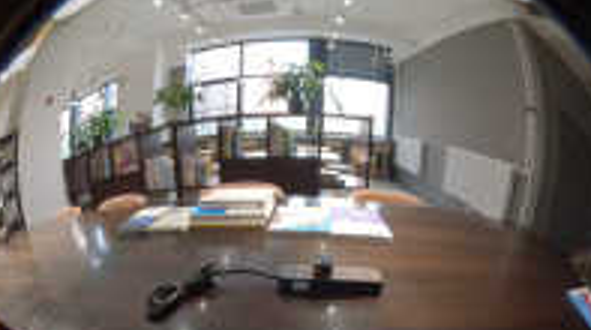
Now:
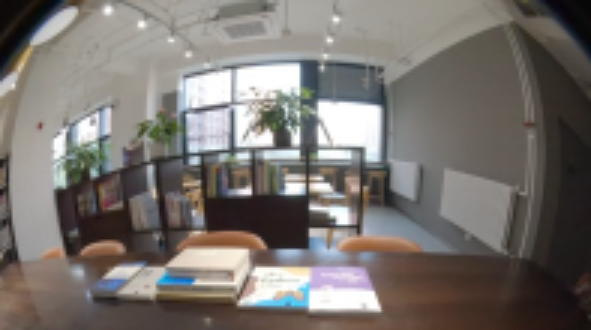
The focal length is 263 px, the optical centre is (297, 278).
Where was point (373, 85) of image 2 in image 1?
[381, 64]
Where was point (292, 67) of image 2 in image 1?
[301, 44]
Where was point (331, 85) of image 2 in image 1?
[339, 62]
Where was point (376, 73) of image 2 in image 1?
[384, 53]
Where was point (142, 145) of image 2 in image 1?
[149, 117]
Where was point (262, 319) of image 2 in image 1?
[290, 239]
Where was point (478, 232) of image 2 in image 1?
[479, 206]
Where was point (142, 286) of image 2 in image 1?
[173, 220]
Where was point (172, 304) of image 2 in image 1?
[204, 232]
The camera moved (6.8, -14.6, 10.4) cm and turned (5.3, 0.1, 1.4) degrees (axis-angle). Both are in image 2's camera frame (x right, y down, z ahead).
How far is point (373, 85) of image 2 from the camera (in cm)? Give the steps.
Same point in image 1: (381, 64)
Lens distortion: too large to triangulate
Depth ≈ 486.3 cm
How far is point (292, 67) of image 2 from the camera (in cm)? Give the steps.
Same point in image 1: (301, 44)
Lens distortion: too large to triangulate
Depth ≈ 480.5 cm
